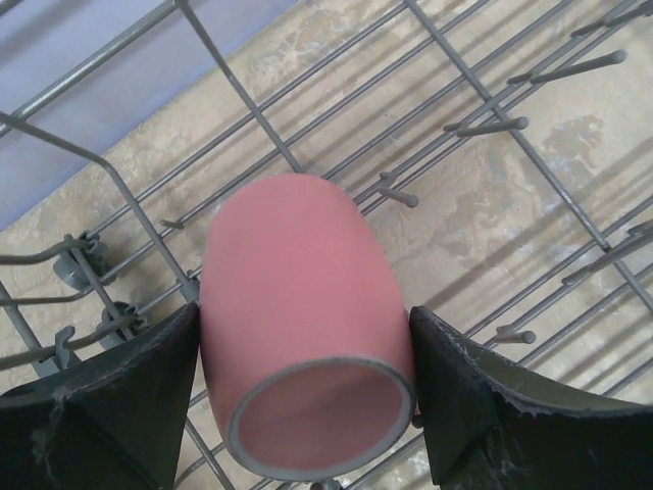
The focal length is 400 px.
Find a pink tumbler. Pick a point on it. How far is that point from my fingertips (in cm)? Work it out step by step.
Where the fingertips would meet: at (309, 315), depth ≈ 14.8 cm
Pink tumbler: at (307, 351), depth ≈ 9.9 cm
Ahead = object depth − fingertip depth = 9.9 − 14.8 = -4.9 cm
Right of the fingertips ≈ 0.2 cm
Down from the fingertips ≈ 0.1 cm
Total distance = √(ahead² + right² + down²) = √((-4.9)² + 0.2² + 0.1²) = 4.9 cm
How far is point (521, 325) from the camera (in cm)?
24.3
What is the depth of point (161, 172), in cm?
25.6
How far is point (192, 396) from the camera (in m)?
0.123
